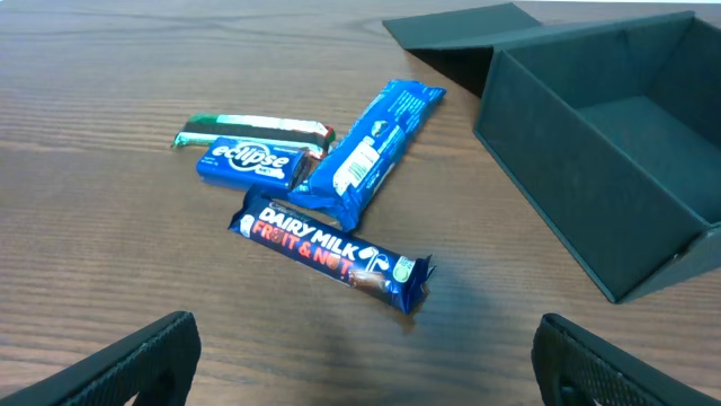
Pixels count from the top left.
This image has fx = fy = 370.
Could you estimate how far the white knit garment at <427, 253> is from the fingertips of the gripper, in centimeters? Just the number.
not in view

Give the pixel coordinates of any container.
<614, 148>

